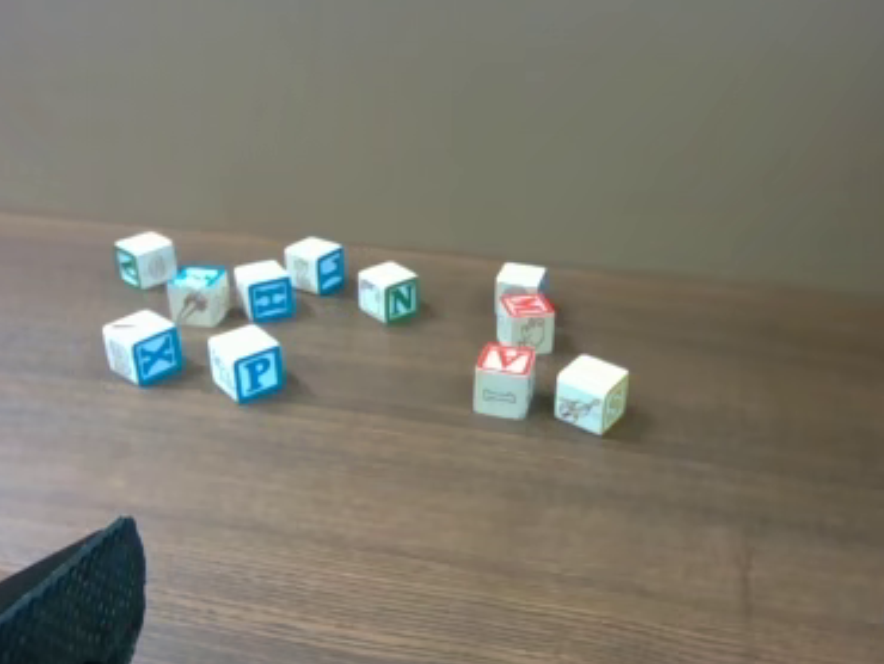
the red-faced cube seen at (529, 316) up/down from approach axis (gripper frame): down by 15 centimetres
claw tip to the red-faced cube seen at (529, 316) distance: 40 centimetres
